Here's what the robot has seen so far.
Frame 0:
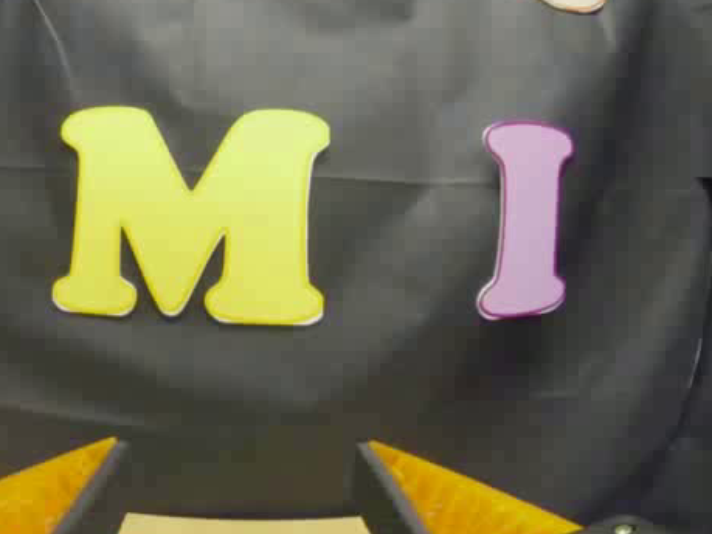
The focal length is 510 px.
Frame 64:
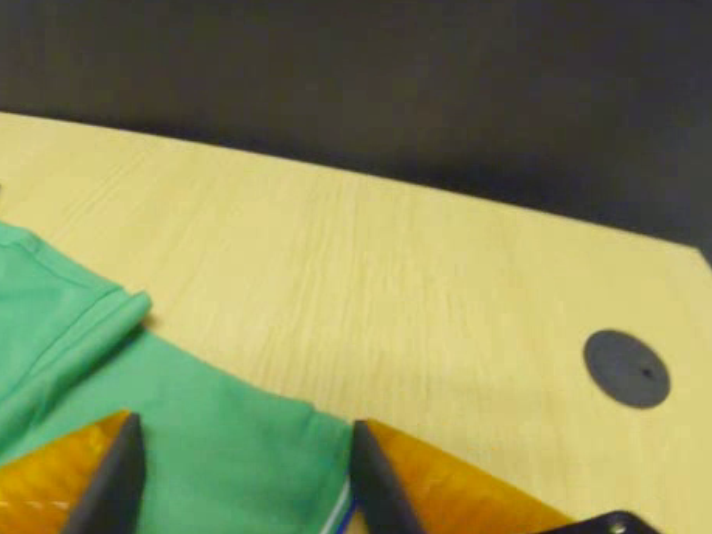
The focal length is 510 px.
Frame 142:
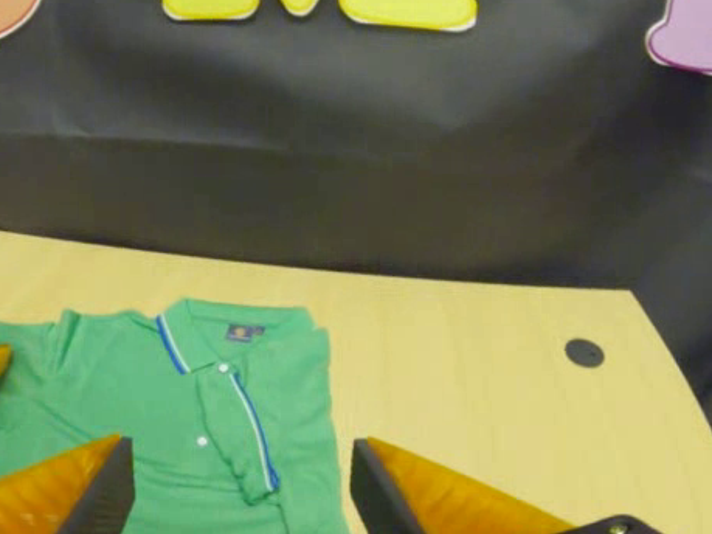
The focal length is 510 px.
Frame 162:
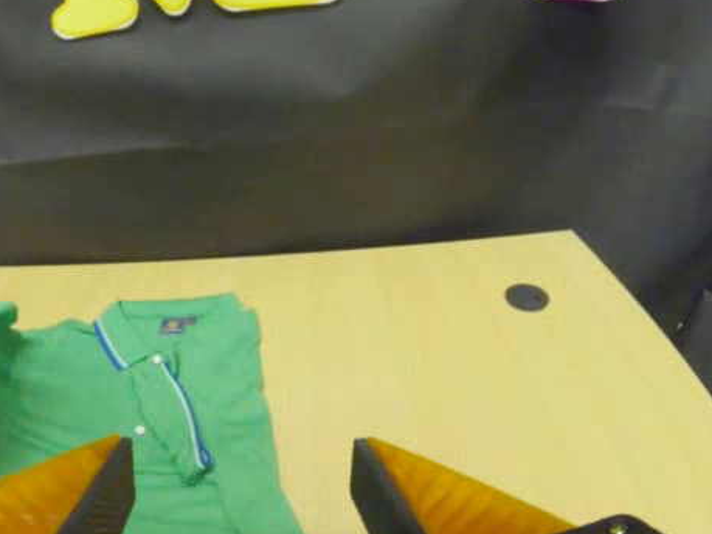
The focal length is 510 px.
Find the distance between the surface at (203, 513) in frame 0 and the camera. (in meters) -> Approximately 0.626 m.
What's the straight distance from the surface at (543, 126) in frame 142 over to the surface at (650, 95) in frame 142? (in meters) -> Approximately 0.161 m.
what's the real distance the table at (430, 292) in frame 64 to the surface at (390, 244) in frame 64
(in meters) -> 0.039 m or so.
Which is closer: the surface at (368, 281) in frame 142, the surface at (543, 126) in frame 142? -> Closer: the surface at (543, 126) in frame 142
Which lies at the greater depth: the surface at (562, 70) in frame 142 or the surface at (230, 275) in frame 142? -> The surface at (230, 275) in frame 142, by depth.
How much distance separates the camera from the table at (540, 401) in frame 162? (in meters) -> It's 0.441 m away.
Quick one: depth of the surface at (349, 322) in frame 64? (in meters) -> Looks like 0.198 m.
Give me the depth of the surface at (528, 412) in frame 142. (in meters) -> Depth: 0.480 m.
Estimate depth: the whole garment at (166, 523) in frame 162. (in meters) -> Its depth is about 0.318 m.
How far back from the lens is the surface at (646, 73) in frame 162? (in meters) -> 0.548 m from the camera.
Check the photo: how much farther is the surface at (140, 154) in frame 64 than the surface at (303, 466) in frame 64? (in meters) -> Around 0.124 m, I think.
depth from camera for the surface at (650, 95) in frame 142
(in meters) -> It's roughly 0.504 m from the lens.
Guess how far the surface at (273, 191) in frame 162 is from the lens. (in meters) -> Roughly 0.614 m.
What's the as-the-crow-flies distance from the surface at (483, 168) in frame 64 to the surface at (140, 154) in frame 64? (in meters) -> About 0.219 m.
